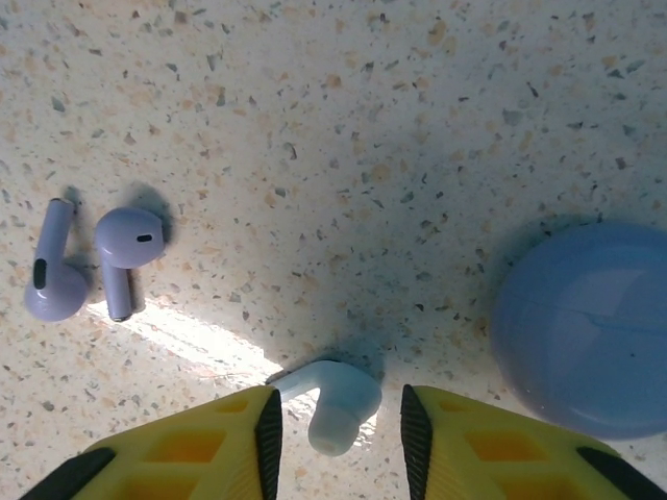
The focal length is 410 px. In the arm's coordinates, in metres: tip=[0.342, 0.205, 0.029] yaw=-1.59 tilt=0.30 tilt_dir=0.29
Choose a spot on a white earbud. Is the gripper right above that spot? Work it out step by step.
White earbud: pixel (349, 391)
Going straight down, the gripper lands at: (344, 383)
Error right in the picture ≈ 0.001 m
Error up in the picture ≈ -0.002 m
Picture right, in the arm's axes = (cos(yaw), sin(yaw)) = (cos(-1.59), sin(-1.59)) = (-0.019, -1.000)
Picture up, in the arm's axes = (-sin(yaw), cos(yaw)) = (1.000, -0.019)
Move = error right × picture right + error up × picture up = 0.001 × (-0.019, -1.000) + (-0.002) × (1.000, -0.019) = (-0.002, -0.001) m
Target = tip + move = (0.342, 0.205) + (-0.002, -0.001) = (0.340, 0.204) m
Length of the move = √((-0.002)² + (-0.001)²) = 0.002 m
Lined up (within 0.02 m)? 0.002 < 0.02, so yes
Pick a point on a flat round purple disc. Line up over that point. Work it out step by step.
Flat round purple disc: pixel (589, 328)
Going straight down, the gripper lands at: (344, 383)
Error right in the picture ≈ 0.052 m
Error up in the picture ≈ 0.020 m
Picture right, in the arm's axes = (cos(yaw), sin(yaw)) = (cos(-1.59), sin(-1.59)) = (-0.019, -1.000)
Picture up, in the arm's axes = (-sin(yaw), cos(yaw)) = (1.000, -0.019)
Move = error right × picture right + error up × picture up = 0.052 × (-0.019, -1.000) + 0.020 × (1.000, -0.019) = (0.019, -0.052) m
Target = tip + move = (0.342, 0.205) + (0.019, -0.052) = (0.361, 0.153) m
Length of the move = √(0.019² + (-0.052)²) = 0.055 m
Lined up already (within 0.02 m)? 0.055 ≥ 0.02, so no
